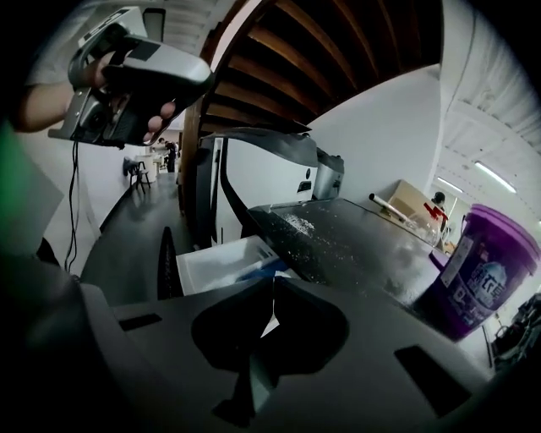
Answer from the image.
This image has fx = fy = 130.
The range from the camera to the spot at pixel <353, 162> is 49 inches.
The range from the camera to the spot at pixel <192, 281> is 6 inches.
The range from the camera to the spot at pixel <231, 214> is 22 inches.
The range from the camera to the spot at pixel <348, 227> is 11 inches.
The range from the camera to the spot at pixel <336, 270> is 6 inches.
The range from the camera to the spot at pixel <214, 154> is 22 inches.
